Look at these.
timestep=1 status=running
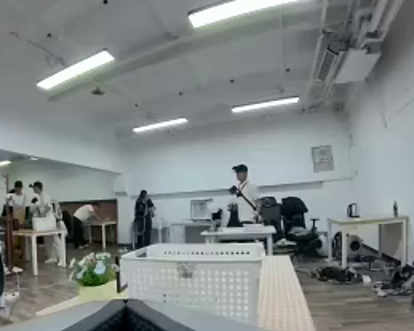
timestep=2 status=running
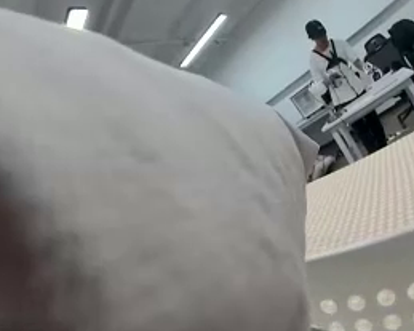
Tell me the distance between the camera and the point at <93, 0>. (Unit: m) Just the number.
2.56
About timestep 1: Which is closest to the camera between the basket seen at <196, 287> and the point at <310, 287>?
basket seen at <196, 287>
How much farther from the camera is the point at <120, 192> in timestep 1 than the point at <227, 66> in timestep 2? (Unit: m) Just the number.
0.88
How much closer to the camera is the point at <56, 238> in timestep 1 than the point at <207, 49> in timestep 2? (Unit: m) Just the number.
1.20
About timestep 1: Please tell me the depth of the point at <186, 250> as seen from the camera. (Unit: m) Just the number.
0.77
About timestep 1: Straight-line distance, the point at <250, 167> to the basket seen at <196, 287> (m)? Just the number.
5.26
